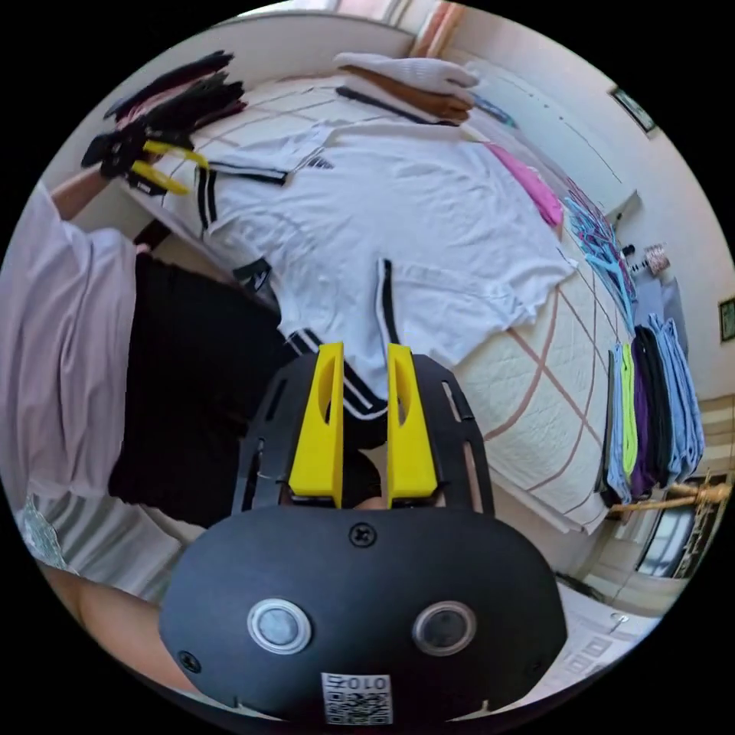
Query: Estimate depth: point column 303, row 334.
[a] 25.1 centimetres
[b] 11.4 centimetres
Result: a
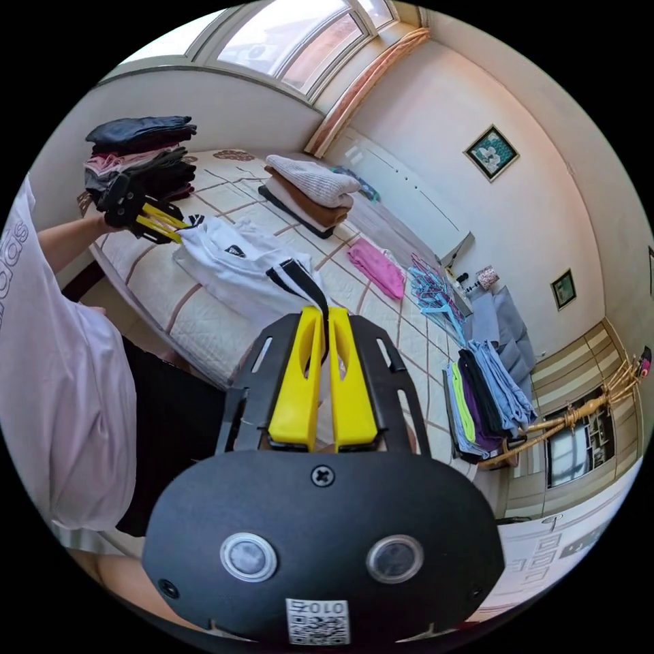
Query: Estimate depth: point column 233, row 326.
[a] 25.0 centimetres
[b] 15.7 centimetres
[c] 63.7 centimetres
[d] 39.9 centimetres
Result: d
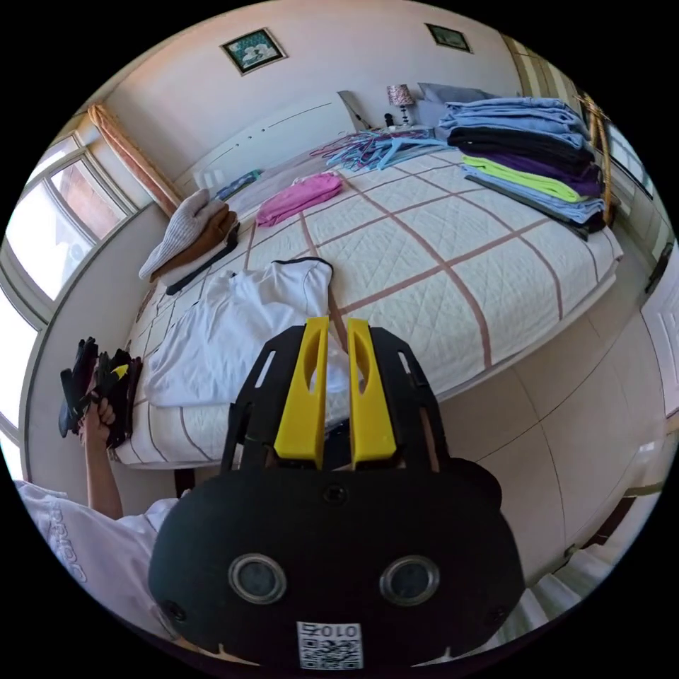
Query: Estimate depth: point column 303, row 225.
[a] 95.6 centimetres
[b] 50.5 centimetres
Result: b
